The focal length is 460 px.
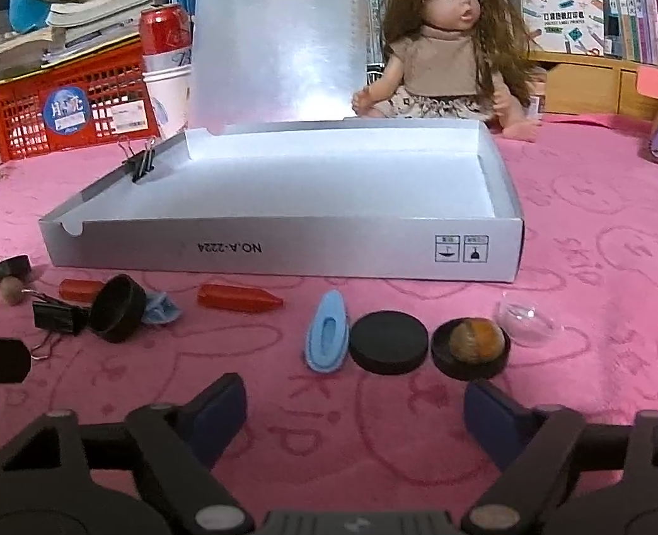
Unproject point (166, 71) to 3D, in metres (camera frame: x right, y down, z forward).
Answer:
(-0.208, -0.247, 0.536)

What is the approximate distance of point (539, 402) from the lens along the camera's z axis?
0.529 feet

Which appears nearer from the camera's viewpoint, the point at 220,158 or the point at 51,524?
the point at 51,524

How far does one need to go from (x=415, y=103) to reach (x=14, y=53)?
659 mm

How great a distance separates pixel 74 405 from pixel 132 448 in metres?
0.126

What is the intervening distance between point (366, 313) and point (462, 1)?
0.408 m

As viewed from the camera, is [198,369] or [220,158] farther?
[220,158]

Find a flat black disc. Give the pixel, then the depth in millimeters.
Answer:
(388, 341), 192 millimeters

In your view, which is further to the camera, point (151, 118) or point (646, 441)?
point (151, 118)

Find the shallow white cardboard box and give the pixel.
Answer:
(295, 240)

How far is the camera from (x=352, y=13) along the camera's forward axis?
0.529 m

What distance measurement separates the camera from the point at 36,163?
61.2cm

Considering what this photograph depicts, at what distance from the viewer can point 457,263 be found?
23.0cm

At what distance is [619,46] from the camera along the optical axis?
1.622 feet

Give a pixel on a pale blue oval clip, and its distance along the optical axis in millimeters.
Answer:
(328,332), 196 millimeters

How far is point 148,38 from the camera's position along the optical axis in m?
0.512

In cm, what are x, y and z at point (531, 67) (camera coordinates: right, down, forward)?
(24.1, -24.4, 49.5)

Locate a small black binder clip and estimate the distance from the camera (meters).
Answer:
(145, 164), 0.398 meters

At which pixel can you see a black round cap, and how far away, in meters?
(8, 269), 0.261 meters

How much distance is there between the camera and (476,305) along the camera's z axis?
0.220 meters

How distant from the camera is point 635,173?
0.370 meters

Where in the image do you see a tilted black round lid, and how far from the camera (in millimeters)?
(117,308), 218 millimeters

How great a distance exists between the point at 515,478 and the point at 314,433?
10.7 cm
